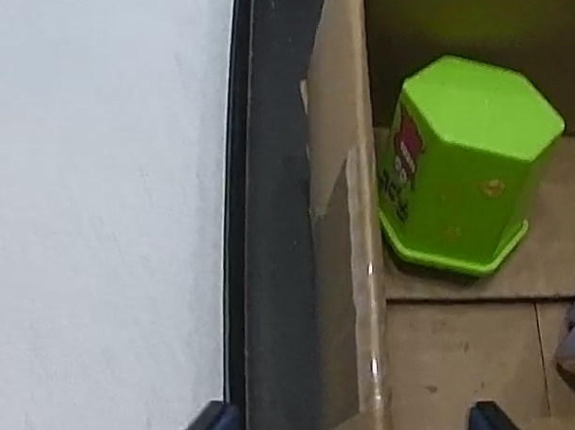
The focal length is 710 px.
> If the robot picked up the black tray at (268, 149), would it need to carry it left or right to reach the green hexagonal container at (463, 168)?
Right.
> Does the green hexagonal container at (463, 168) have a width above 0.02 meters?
Yes.
